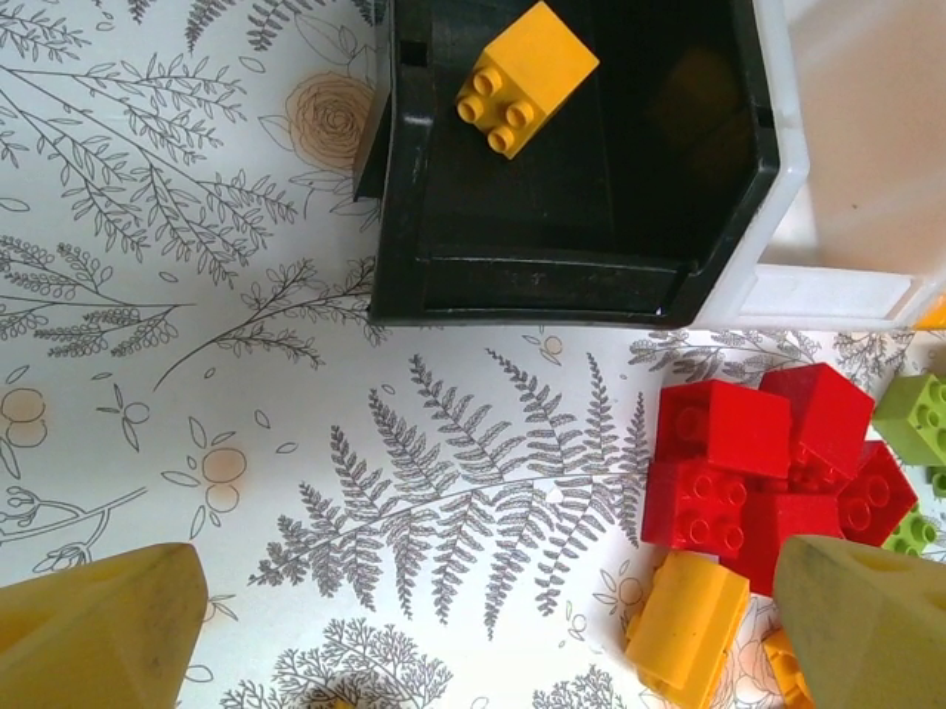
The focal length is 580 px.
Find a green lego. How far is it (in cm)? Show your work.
Location: (911, 409)
Edge pixels: (909, 377), (909, 464)
Span in the image = 464 - 377 = 87 px
Real span ≈ 4.3 cm
Depth = focal length · real span / span in the image = 580 · 4.3 / 87 = 28.7 cm
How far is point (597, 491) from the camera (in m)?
0.224
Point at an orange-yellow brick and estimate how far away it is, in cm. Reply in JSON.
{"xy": [776, 650], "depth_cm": 23.3}
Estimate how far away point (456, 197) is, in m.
0.221
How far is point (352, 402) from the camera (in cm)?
19.8
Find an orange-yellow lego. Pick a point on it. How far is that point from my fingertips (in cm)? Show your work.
Where the fingertips would meet: pixel (489, 565), depth ≈ 9.4 cm
Orange-yellow lego: pixel (537, 62), depth ≈ 20.4 cm
Ahead = object depth - fingertip depth = 20.4 - 9.4 = 11.0 cm
Right of the fingertips ≈ 1.9 cm
Down from the fingertips ≈ -13.9 cm
Straight-line distance = √(ahead² + right² + down²) = √(11.0² + 1.9² + (-13.9)²) = 17.8 cm
